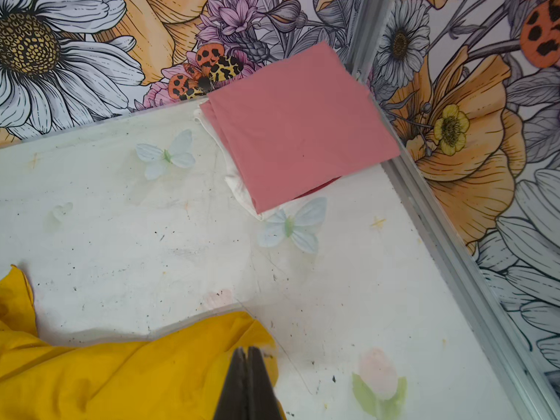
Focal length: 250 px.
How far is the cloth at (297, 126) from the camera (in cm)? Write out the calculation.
Real size: about 23.3 cm
Edge pixels: (232, 158), (368, 93)
Apparent size = sqrt((368 - 232)^2 + (158 - 93)^2) = 151 px
Distance from the camera = focal length * real size / apparent size = 250 * 23.3 / 151 = 38.6 cm
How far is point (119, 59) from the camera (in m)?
0.43
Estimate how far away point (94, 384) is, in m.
0.28
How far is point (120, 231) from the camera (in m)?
0.38
